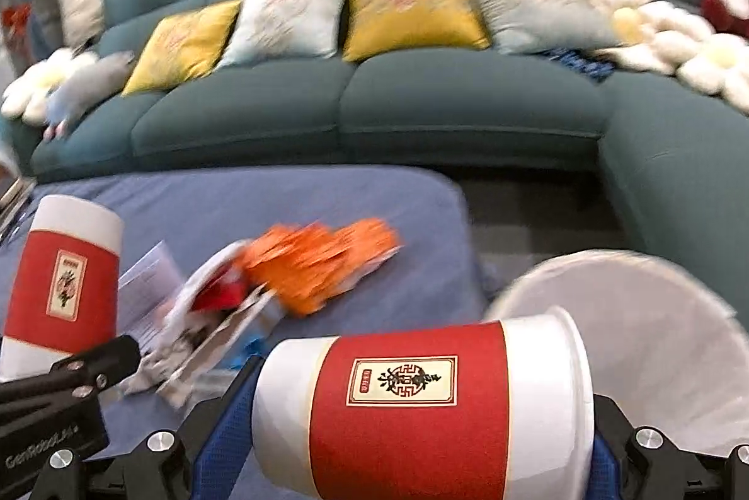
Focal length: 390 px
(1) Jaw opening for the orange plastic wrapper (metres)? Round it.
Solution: 0.08
